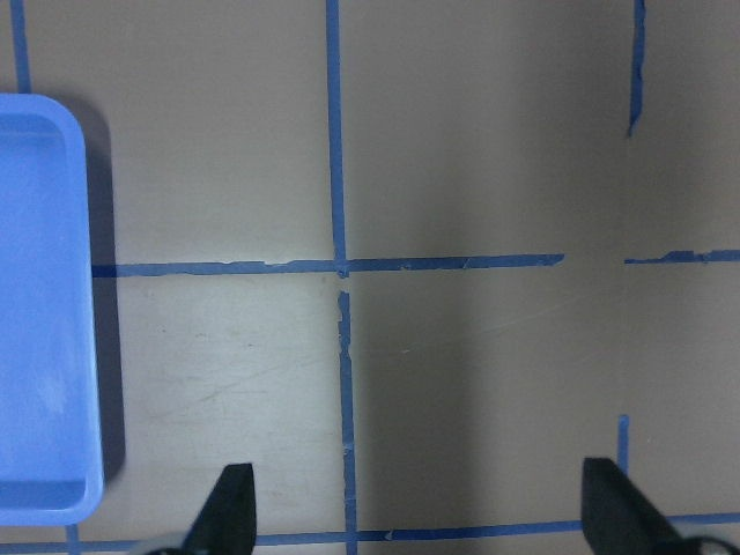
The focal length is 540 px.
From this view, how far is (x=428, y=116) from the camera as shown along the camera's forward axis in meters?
0.428

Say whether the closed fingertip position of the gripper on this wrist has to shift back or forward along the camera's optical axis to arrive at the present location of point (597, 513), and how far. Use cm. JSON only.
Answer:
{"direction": "back", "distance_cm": 2.5}

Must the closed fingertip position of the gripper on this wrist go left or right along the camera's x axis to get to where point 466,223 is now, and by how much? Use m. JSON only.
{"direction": "right", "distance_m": 0.064}

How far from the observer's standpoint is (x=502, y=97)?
42.8 centimetres

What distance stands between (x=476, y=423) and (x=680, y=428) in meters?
0.181

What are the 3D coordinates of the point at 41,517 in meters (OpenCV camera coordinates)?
(-0.266, 0.190, 0.427)

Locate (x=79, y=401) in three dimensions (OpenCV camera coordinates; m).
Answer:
(-0.242, 0.101, 0.441)

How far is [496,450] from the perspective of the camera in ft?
1.528

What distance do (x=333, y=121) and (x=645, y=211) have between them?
26.7 cm

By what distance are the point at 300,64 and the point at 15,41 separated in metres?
0.217

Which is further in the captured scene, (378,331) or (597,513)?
(378,331)

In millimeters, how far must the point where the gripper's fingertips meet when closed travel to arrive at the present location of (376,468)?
322

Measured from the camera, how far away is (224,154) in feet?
1.396

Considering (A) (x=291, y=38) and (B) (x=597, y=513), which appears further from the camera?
(A) (x=291, y=38)

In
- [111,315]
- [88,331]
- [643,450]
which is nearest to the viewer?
[88,331]

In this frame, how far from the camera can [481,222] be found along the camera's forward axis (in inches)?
17.33

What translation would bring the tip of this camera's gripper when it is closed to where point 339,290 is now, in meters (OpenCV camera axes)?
(-0.040, -0.048, 0.283)

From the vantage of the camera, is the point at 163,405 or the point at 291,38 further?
the point at 163,405

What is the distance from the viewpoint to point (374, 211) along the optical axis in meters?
0.436

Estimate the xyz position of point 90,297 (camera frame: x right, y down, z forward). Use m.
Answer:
(-0.215, 0.014, 0.408)

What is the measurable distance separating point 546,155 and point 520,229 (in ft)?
0.206

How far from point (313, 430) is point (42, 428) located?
0.737ft

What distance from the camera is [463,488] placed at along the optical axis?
46.9 cm

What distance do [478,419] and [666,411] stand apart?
0.166 m

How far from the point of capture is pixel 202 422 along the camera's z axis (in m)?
0.452

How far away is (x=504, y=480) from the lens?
470 mm

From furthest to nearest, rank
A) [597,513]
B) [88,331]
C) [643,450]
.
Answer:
1. [643,450]
2. [88,331]
3. [597,513]
